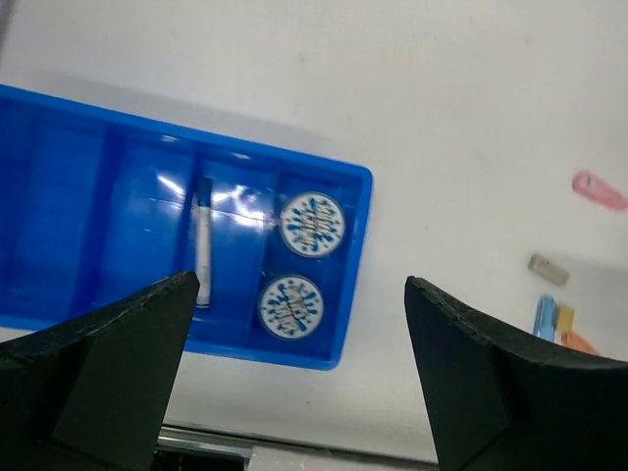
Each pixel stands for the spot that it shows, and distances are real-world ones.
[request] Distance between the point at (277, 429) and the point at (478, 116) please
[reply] Roughly 0.452 m in a straight line.
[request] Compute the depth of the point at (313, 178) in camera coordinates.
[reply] Maybe 0.420 m.
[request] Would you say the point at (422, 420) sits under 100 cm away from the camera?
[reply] yes
